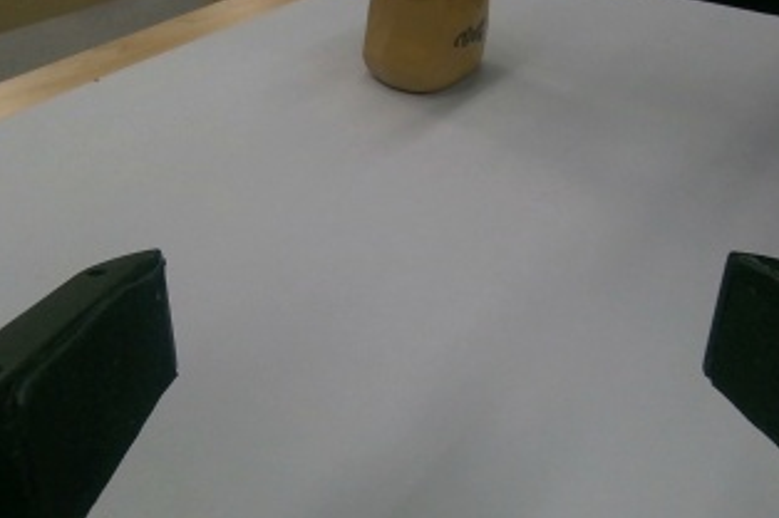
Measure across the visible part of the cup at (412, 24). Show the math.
Real span ≈ 7.3 cm
Endpoints: (369, 19), (484, 33)
Span in the image = √((484 − 369)² + (33 − 19)²) = 116 px
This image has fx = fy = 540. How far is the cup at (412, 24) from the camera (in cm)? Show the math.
Depth = focal length × real span / span in the image = 540 × 7.3 / 116 = 34.0 cm
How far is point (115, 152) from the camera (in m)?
0.306
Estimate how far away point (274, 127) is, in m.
0.320
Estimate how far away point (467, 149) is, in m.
0.303
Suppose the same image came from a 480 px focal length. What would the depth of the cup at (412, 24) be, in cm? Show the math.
Depth = focal length × real span / span in the image = 480 × 7.3 / 116 = 30.2 cm
